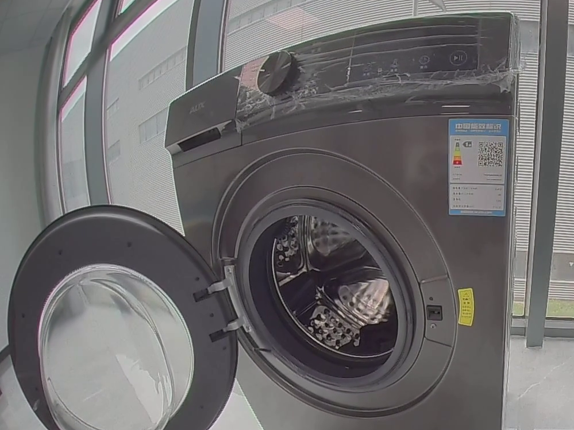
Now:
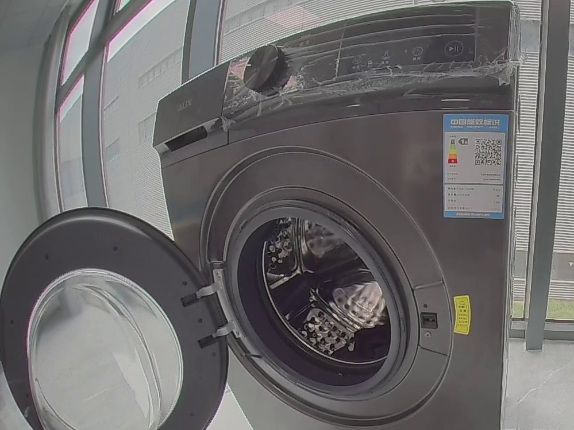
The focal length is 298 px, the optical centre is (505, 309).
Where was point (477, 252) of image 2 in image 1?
[480, 247]
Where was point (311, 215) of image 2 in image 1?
[321, 213]
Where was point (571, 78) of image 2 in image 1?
[569, 79]
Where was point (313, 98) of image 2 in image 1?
[325, 103]
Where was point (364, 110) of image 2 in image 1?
[374, 114]
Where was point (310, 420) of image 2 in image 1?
[317, 412]
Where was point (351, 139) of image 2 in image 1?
[362, 141]
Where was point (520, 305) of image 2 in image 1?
[520, 304]
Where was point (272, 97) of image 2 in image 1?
[285, 101]
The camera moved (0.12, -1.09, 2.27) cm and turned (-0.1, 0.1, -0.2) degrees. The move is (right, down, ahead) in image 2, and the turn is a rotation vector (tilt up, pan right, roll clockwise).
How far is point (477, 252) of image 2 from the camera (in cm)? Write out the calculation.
Same point in image 1: (480, 247)
Lens distortion: small
With the camera's turn undone = (480, 247) rotated by (0.1, -0.1, 0.2) degrees = (480, 246)
Parallax in y = 246 - 252 = -6 px, too small to triangulate
Depth: about 33.5 cm
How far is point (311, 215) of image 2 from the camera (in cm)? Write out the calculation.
Same point in image 1: (321, 213)
Lens distortion: too large to triangulate
Depth: about 32.4 cm
